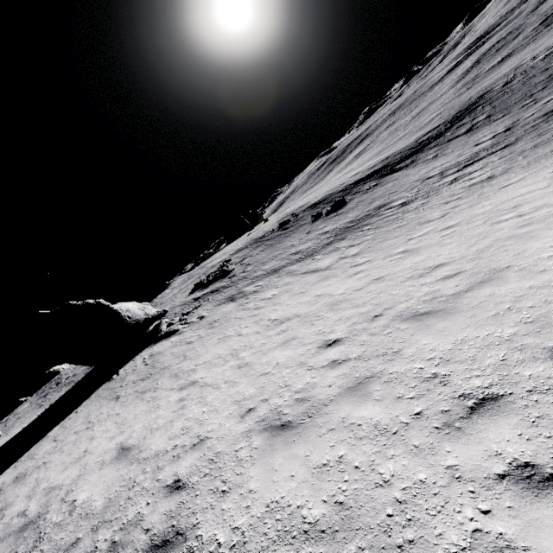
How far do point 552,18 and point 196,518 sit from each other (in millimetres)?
65042

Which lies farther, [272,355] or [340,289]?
[340,289]

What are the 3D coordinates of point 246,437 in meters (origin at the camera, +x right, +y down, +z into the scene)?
(-0.63, 3.42, 5.87)

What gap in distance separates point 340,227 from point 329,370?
766 inches

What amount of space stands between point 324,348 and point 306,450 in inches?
127

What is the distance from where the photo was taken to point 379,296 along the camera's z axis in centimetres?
901

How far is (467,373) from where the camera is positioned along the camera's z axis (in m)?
4.38

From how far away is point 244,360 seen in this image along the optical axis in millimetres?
9852

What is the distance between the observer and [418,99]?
7219 cm

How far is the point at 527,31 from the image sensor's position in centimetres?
4256

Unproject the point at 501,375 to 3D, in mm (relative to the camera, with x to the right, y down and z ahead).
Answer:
(3266, 1435, 4012)

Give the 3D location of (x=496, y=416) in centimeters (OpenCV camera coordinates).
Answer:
(279, 177, 351)

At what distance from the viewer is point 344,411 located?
16.7ft

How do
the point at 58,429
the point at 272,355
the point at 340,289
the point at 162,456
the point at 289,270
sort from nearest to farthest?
the point at 162,456
the point at 272,355
the point at 340,289
the point at 58,429
the point at 289,270

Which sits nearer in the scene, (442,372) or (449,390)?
(449,390)

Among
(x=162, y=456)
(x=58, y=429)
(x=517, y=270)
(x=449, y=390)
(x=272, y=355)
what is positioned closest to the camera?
(x=449, y=390)

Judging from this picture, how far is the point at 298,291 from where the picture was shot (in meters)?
14.7

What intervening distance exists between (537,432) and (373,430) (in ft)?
6.52

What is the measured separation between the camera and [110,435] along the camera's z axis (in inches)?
384

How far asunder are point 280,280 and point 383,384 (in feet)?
44.5

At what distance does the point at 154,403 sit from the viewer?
10.5 meters

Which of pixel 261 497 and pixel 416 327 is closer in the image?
pixel 261 497

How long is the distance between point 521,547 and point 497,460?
80cm
